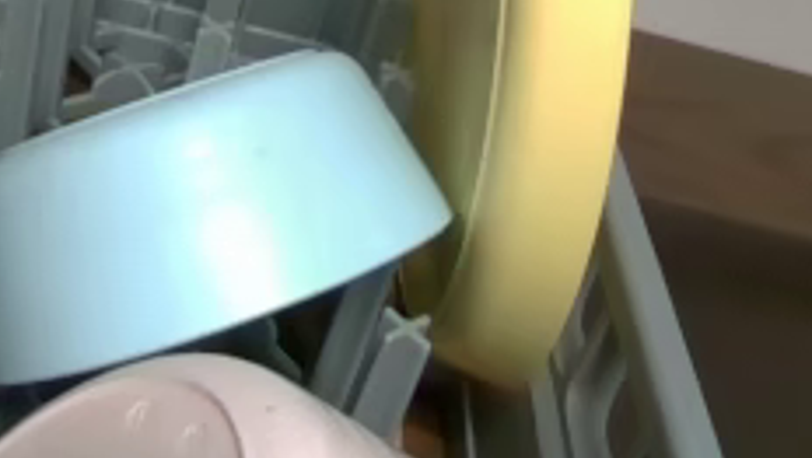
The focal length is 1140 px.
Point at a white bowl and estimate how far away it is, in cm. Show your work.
Location: (215, 201)
Endpoints: (151, 101), (226, 326)
Span in the image = √((226 - 151)² + (326 - 101)²) = 237 px
Real span ≈ 4.9 cm
Depth = focal length × real span / span in the image = 1140 × 4.9 / 237 = 23.6 cm
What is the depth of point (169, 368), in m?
0.183
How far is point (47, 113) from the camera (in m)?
0.396
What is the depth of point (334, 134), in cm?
24.7
